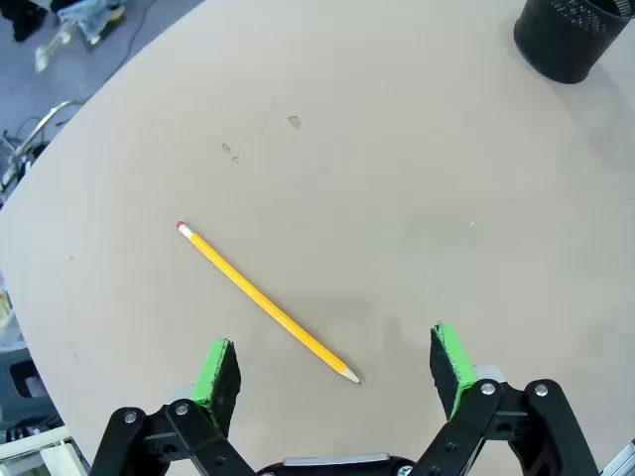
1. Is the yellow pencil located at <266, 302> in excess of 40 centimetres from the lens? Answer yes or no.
no
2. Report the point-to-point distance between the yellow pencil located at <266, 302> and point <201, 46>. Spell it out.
twenty-four centimetres
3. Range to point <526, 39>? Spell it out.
twenty-three centimetres
